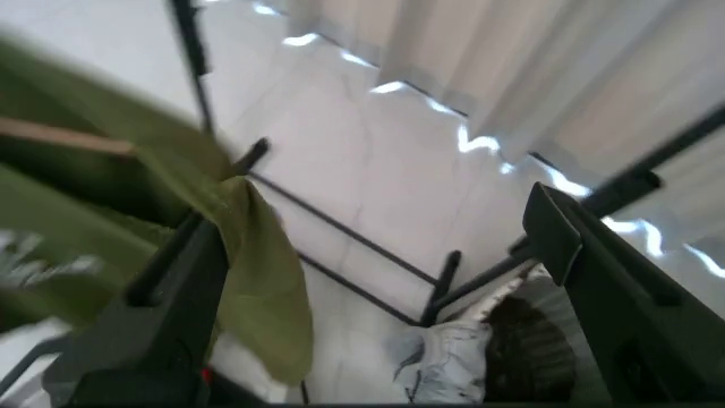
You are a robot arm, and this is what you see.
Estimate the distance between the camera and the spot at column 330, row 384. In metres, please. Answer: 0.93 meters
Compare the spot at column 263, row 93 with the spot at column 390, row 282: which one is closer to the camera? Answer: the spot at column 390, row 282
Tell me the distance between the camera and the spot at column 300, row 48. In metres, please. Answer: 1.46 meters
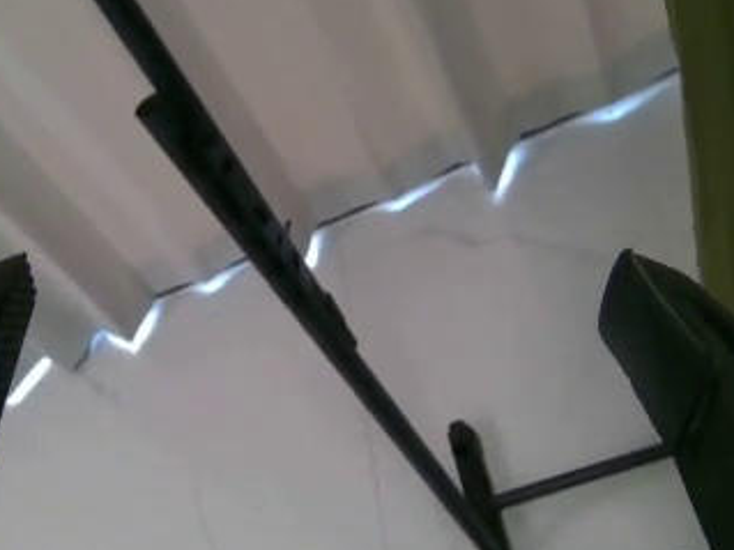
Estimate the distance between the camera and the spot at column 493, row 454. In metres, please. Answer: 1.06 meters
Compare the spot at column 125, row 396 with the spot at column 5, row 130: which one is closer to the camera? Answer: the spot at column 5, row 130
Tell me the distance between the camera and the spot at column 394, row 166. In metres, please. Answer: 1.45 meters
